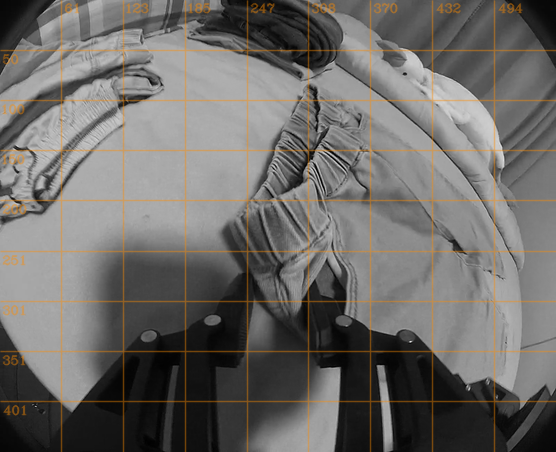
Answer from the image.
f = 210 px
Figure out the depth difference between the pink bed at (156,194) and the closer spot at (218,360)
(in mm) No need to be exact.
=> 55
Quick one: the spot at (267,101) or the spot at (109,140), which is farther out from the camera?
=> spot at (267,101)
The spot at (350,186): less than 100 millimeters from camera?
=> No.
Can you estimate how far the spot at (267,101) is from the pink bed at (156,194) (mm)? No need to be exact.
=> 149
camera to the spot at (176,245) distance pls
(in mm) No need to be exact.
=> 110
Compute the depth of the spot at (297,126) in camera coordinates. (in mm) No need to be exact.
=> 180
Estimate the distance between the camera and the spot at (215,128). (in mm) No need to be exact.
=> 156
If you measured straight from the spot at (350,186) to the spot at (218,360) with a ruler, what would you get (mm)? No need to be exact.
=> 147
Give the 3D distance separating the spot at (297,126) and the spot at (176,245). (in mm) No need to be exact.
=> 145
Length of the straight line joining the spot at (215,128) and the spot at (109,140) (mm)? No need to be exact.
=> 90
